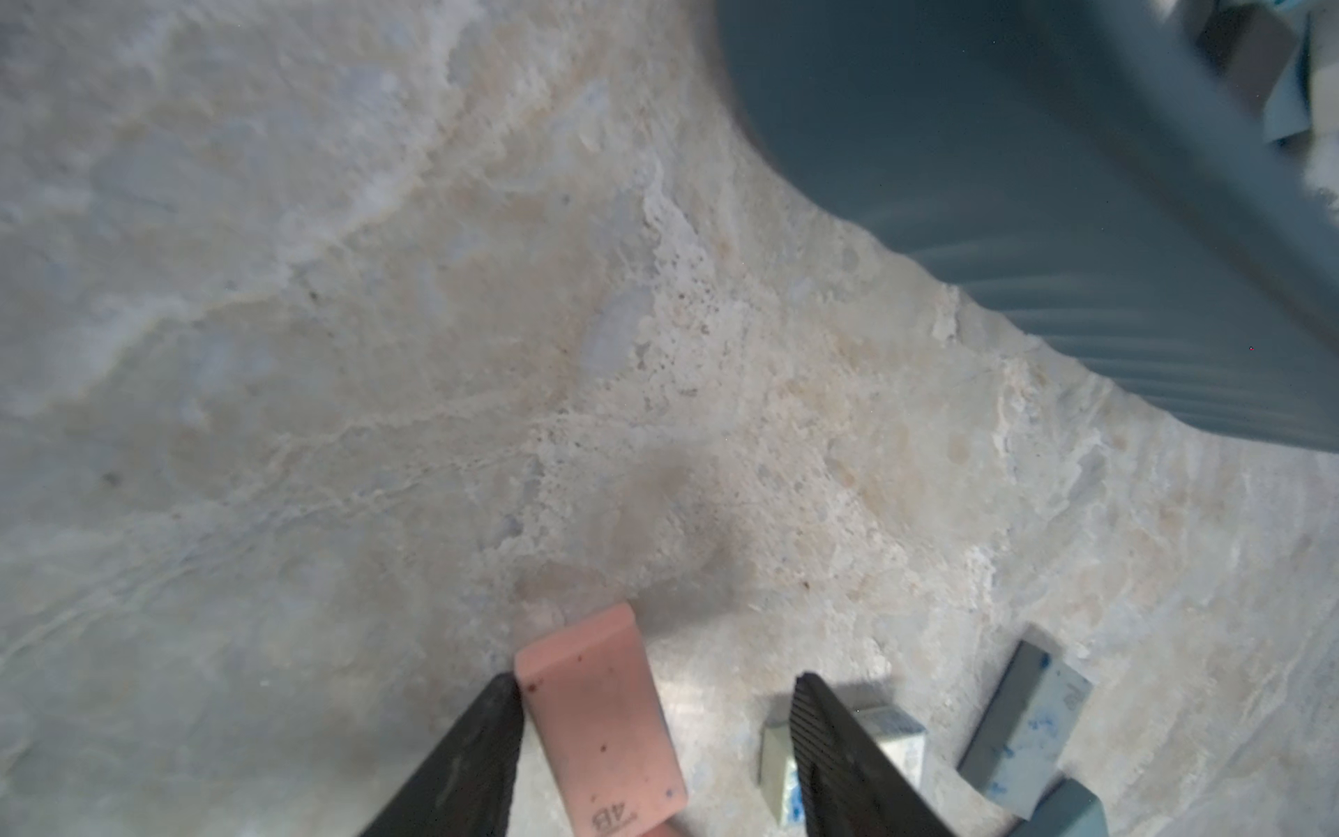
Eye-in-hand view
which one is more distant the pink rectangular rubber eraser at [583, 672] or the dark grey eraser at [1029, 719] The dark grey eraser is farther.
